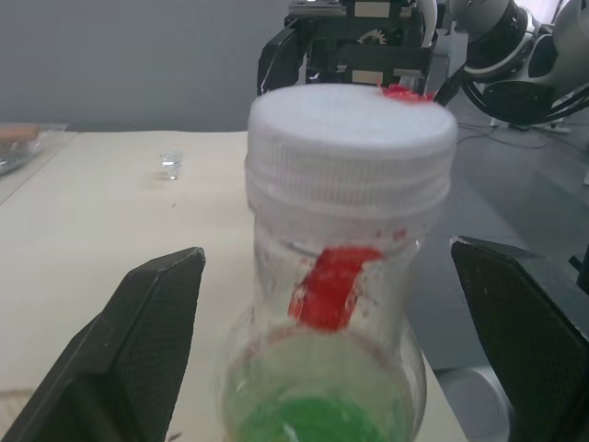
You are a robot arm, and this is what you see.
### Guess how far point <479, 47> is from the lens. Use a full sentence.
The estimated depth of point <479, 47> from the camera is 11.6 inches.

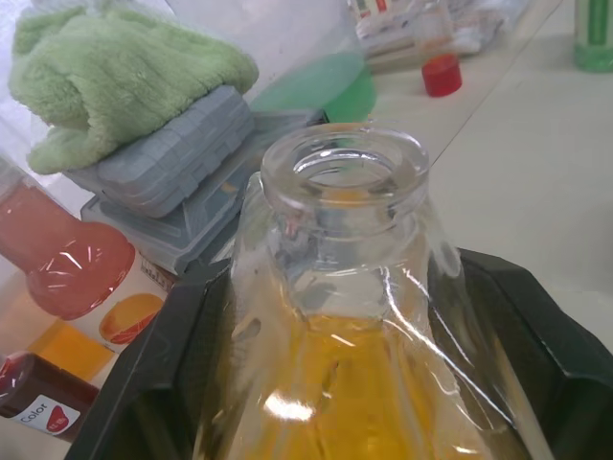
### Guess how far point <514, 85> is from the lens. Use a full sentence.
The estimated depth of point <514, 85> from the camera is 14.3 inches.

